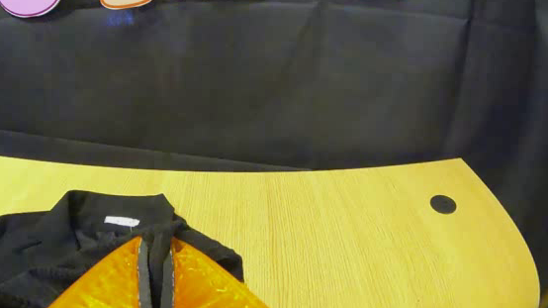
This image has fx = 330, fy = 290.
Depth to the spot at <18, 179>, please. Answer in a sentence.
From the viewpoint of this photo, the spot at <18, 179> is 46.0 cm away.
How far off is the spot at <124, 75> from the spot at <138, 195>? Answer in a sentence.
Going straight from the spot at <138, 195> to the spot at <124, 75> covers 32.0 cm.
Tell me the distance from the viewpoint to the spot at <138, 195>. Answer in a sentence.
The spot at <138, 195> has a depth from the camera of 45.7 cm.
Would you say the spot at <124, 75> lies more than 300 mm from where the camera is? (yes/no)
Yes
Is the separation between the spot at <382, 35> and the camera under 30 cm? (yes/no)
No
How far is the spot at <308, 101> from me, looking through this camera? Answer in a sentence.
The range from the camera to the spot at <308, 101> is 64.0 cm.
